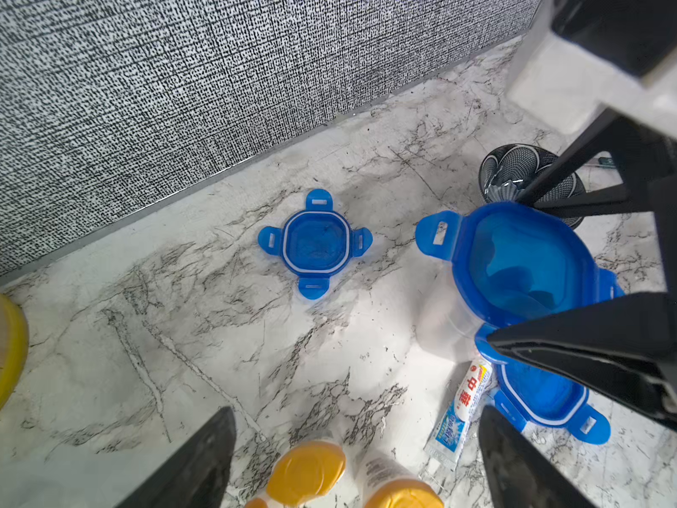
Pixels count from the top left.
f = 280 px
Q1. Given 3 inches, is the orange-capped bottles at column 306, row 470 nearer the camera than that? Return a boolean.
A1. false

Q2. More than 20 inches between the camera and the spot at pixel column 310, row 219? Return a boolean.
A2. false

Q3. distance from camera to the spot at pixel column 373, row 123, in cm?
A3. Roughly 40.2 centimeters.

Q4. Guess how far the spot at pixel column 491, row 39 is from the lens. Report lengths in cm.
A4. 49.3 centimeters from the camera.

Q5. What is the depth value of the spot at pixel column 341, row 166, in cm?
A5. 37.0 centimeters from the camera.

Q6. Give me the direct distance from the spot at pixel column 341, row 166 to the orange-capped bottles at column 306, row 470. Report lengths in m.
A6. Looks like 0.308 meters.

